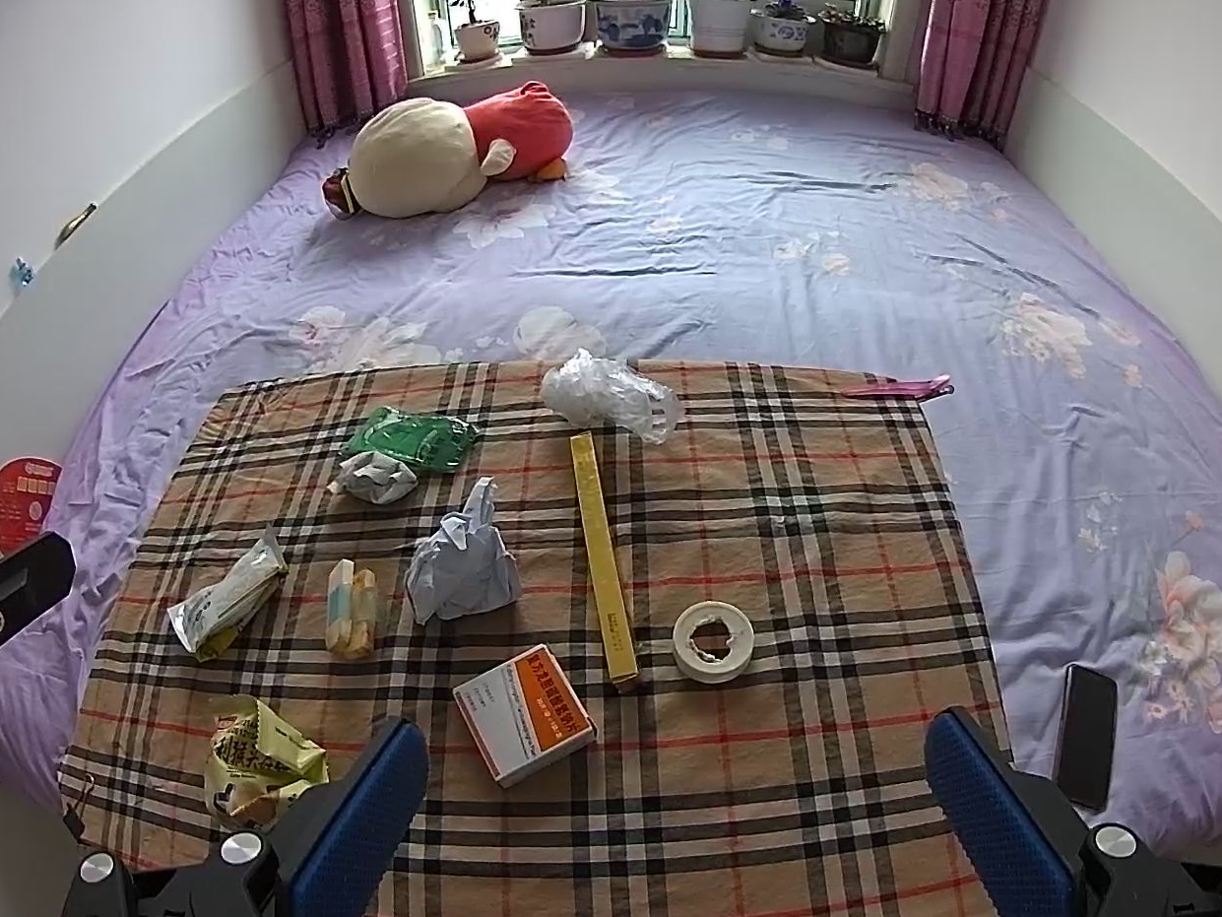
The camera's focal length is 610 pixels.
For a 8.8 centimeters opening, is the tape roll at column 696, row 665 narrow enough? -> yes
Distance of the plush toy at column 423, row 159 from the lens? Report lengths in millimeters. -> 927 millimeters
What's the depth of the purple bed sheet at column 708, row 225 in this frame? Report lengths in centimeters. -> 101.7 centimeters
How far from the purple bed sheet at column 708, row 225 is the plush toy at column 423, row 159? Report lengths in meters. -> 0.581 meters
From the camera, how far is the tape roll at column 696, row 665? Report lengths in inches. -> 11.0 inches
